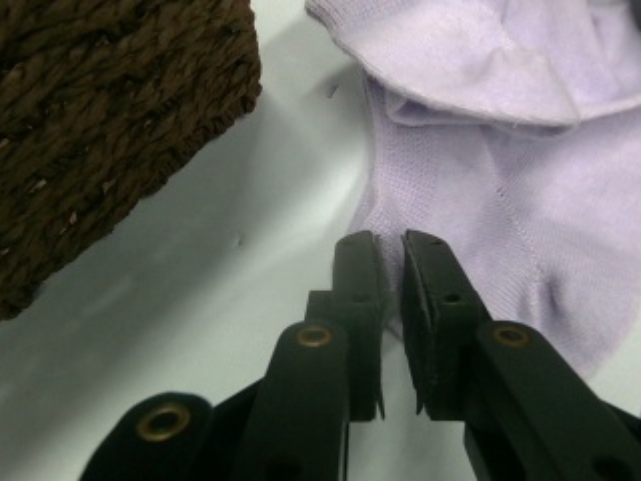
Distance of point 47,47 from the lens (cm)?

7.3 centimetres

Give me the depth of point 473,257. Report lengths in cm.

9.6 centimetres

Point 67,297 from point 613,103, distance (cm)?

14.4 centimetres

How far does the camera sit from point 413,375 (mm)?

82 millimetres

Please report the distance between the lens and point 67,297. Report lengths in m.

0.110 metres

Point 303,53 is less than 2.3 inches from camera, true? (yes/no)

no

